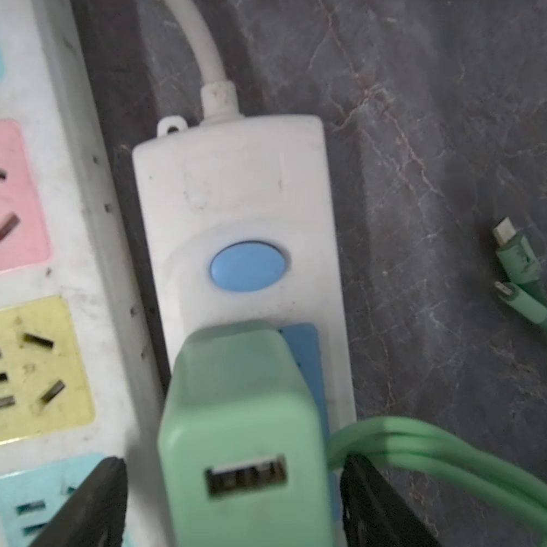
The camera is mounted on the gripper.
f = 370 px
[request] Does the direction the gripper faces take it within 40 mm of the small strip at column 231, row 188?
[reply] No
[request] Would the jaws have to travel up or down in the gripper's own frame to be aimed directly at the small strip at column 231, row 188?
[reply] Up
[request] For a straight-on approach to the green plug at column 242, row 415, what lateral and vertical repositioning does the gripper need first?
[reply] Right 1 mm; up 39 mm
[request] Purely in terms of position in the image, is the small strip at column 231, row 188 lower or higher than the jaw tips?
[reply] Higher
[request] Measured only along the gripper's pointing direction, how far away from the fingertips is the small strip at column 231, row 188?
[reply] 35 mm
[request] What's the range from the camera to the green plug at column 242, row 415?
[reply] 65 mm
